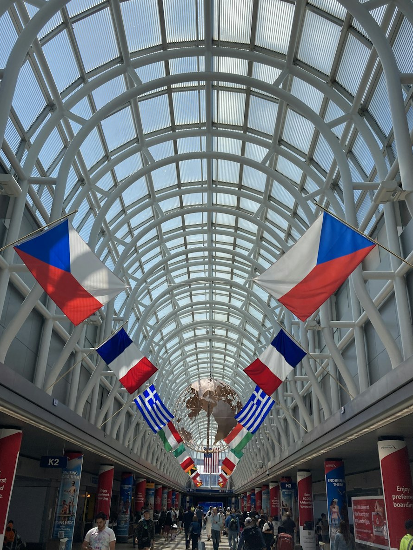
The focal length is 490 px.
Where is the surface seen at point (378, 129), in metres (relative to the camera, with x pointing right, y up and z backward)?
(5.67, 4.82, -16.31)

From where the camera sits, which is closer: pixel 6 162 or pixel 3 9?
pixel 3 9

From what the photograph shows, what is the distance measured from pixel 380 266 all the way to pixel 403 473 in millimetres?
6463

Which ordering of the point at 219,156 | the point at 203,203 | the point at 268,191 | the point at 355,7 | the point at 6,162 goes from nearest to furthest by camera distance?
the point at 355,7
the point at 6,162
the point at 219,156
the point at 268,191
the point at 203,203

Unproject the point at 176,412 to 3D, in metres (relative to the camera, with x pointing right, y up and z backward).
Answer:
(-3.44, -15.72, -56.61)

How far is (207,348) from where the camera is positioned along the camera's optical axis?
56.7m

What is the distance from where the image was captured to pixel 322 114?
1955 centimetres

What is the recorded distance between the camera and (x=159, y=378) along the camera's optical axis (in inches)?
1747

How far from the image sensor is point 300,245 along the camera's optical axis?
417 inches

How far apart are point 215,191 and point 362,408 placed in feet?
46.1

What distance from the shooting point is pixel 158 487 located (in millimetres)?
56972

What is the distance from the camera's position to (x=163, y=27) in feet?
61.6

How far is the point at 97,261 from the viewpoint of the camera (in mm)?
11124

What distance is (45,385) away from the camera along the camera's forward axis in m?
17.7

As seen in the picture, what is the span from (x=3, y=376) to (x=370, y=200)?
1345 centimetres

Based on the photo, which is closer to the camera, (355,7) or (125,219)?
(355,7)

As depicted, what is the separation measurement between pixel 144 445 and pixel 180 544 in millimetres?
10519

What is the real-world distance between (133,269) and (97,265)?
2320cm

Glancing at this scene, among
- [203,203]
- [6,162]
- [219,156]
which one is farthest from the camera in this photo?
[203,203]

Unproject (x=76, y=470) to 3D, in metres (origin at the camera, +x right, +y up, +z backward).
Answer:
(-5.54, -8.30, -20.96)

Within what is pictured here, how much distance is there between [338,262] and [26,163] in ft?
31.6

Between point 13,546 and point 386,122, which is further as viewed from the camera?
point 13,546

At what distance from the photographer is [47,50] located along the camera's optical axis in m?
16.3
